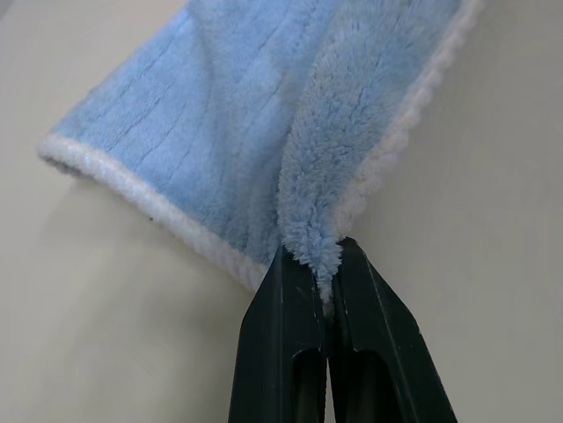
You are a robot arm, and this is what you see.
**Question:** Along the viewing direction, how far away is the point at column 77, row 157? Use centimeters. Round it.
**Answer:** Somewhere near 12 centimeters.

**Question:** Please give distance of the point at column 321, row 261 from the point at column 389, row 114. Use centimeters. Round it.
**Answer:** Looks like 4 centimeters.

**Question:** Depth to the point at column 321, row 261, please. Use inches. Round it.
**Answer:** I'd say 3 inches.

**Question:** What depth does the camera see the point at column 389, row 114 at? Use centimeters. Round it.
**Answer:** Its depth is about 9 centimeters.

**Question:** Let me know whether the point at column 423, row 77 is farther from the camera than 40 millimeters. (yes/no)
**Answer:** Yes

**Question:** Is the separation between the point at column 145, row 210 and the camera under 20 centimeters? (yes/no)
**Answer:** Yes

